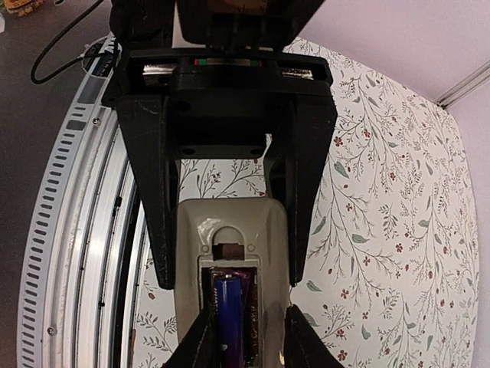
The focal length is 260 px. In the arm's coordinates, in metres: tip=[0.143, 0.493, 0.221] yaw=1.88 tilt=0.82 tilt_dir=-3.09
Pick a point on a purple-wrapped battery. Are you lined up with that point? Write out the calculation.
Purple-wrapped battery: at (227, 285)
Where the gripper would land if it went straight down: (249, 315)
Error right in the image ≈ -0.011 m
Error up in the image ≈ 0.013 m
Image right, in the arm's axes = (cos(yaw), sin(yaw)) = (cos(1.88), sin(1.88)) = (-0.304, 0.953)
Image up, in the arm's axes = (-sin(yaw), cos(yaw)) = (-0.953, -0.304)
Move = error right × image right + error up × image up = -0.011 × (-0.304, 0.953) + 0.013 × (-0.953, -0.304) = (-0.009, -0.014) m
Target = tip + move = (0.143, 0.493) + (-0.009, -0.014) = (0.134, 0.479) m
Length of the move = √((-0.009)² + (-0.014)²) = 0.017 m
Lined up (within 0.02 m)? 0.017 < 0.02, so yes
